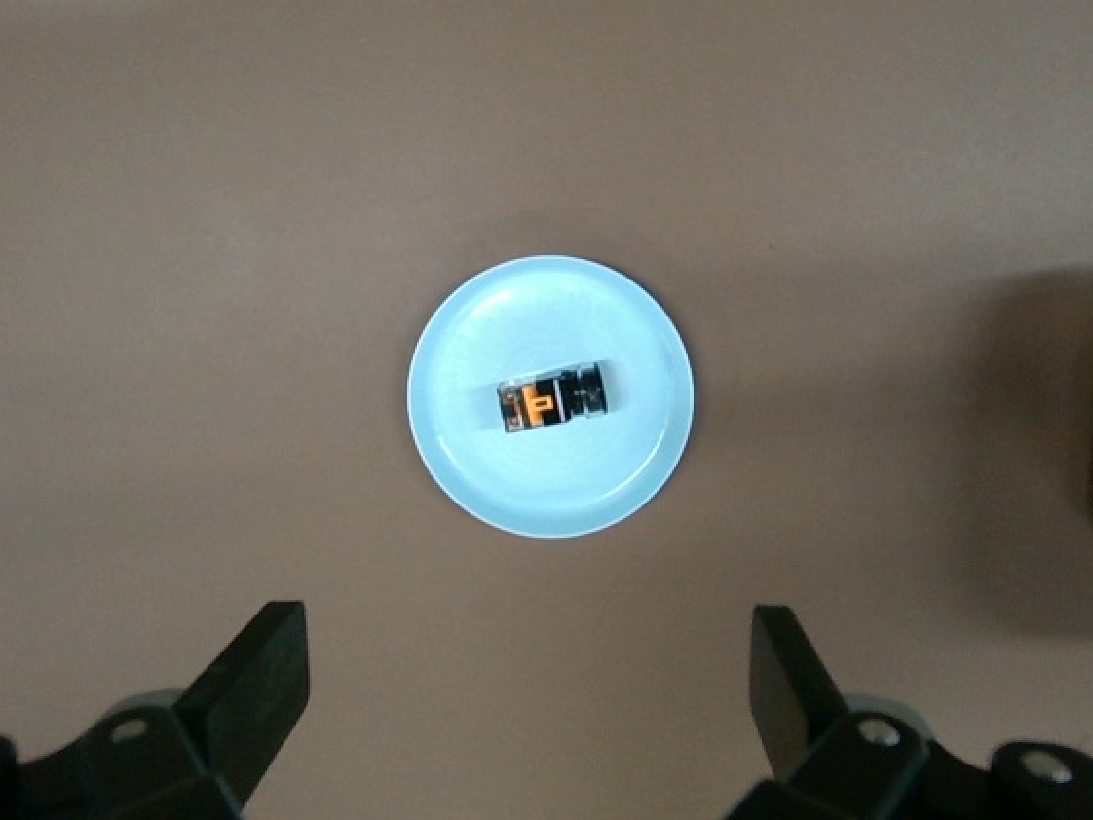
(1) Does the width of the blue plate exceed 50 cm?
Solution: No.
(2) Range to the blue plate?
Solution: Approximately 49.3 cm.
